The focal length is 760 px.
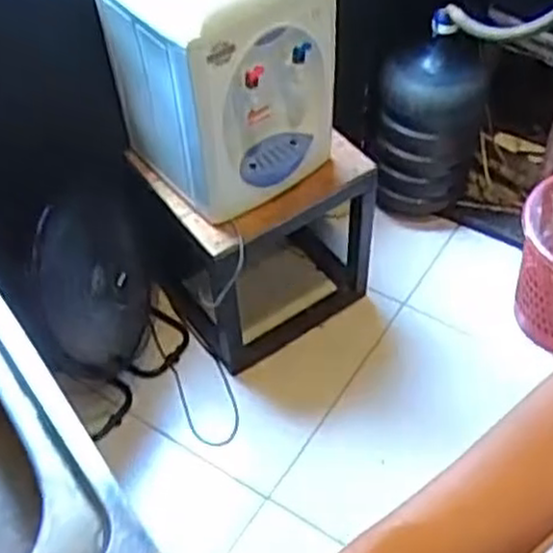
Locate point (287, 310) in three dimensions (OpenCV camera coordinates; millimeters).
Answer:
(26, 80, 1778)

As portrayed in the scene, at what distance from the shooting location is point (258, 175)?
1417 millimetres

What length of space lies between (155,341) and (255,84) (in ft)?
2.30

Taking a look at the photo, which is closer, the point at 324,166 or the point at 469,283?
the point at 324,166

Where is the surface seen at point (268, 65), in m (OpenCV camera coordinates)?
(-0.013, -0.340, 1.242)

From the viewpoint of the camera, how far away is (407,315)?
1.75m

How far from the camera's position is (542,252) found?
1529 millimetres

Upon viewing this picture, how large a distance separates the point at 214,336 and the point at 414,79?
722mm

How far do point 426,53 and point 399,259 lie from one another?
49.8 centimetres

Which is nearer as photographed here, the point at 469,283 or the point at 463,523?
the point at 463,523

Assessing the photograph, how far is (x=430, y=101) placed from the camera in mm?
1707

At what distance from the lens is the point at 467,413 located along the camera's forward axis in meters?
1.58

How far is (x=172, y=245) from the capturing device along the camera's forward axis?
5.877ft

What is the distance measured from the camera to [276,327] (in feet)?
5.77

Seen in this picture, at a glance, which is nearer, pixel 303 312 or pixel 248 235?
pixel 248 235

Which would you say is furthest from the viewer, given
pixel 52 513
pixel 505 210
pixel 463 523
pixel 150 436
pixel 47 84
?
pixel 505 210

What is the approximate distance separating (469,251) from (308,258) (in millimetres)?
399

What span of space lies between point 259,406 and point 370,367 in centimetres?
25.7

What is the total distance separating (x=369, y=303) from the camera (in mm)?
1854

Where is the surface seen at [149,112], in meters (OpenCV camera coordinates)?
(-0.224, -0.290, 1.363)

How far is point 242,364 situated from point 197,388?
0.12 metres

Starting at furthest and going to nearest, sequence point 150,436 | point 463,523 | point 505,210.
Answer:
point 505,210, point 150,436, point 463,523

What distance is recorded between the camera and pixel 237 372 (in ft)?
5.52
